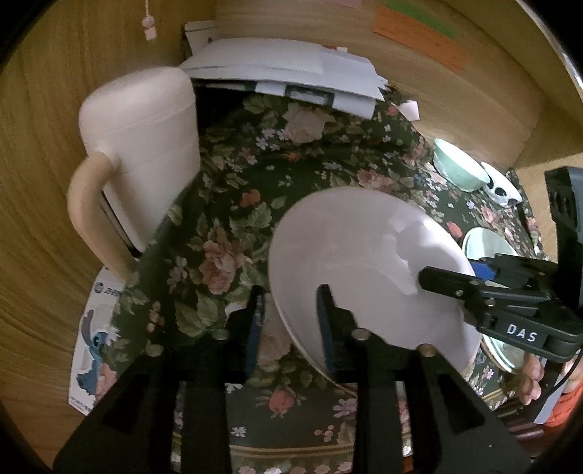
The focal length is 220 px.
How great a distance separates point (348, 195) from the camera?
0.16 metres

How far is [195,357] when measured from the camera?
2.69 inches

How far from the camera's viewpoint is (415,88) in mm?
305

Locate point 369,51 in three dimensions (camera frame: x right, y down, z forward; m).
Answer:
(0.132, -0.311, 0.266)

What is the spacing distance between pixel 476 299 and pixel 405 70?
39.4 cm

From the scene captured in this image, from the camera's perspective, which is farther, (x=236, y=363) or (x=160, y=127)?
(x=160, y=127)

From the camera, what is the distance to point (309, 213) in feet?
0.48

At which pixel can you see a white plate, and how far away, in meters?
(364, 262), 0.170 meters

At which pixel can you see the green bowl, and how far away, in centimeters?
(459, 167), 29.6 centimeters

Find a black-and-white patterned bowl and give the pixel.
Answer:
[503,186]

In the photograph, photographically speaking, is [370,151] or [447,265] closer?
[447,265]

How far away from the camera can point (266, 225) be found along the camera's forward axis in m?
0.20

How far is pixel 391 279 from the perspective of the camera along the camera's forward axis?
16.6cm

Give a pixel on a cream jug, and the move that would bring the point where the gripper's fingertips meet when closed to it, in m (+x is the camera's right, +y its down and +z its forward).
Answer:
(142,156), offset (-0.081, -0.077, -0.034)

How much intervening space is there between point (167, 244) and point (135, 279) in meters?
0.03

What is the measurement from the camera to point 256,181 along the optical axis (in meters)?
0.24

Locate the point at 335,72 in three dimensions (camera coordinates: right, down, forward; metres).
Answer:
(0.043, -0.158, 0.172)

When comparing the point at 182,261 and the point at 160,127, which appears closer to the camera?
the point at 160,127

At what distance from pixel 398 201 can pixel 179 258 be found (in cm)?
17.3

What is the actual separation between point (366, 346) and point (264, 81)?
206 millimetres

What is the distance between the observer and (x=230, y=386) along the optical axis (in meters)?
0.12
